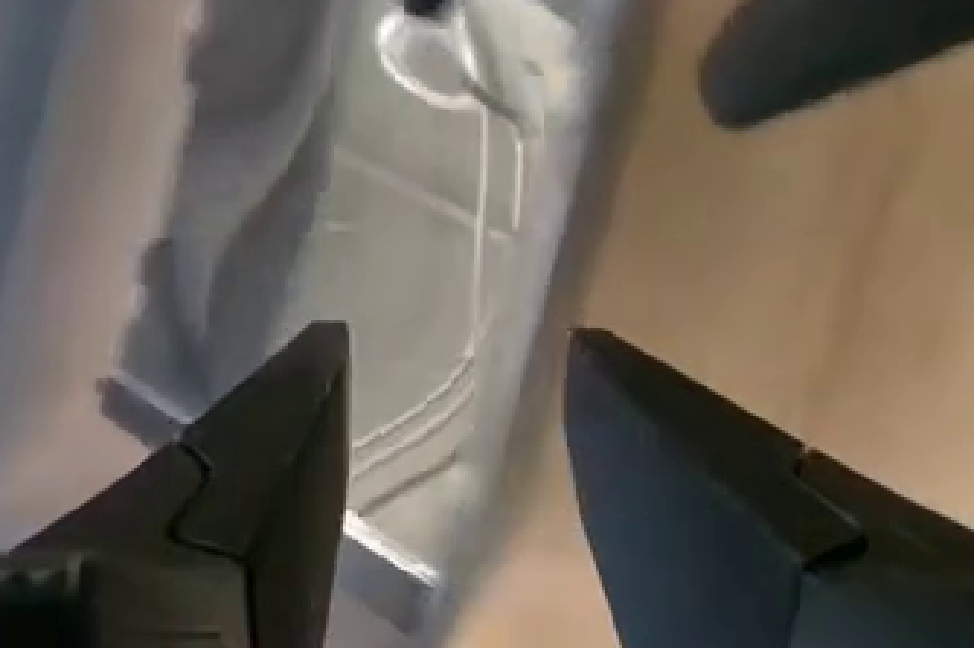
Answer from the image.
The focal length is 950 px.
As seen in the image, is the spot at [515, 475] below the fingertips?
yes
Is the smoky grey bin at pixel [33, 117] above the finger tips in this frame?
yes
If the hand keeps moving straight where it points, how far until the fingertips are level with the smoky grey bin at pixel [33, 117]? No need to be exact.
approximately 22 cm
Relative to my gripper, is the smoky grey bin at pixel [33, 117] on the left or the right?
left
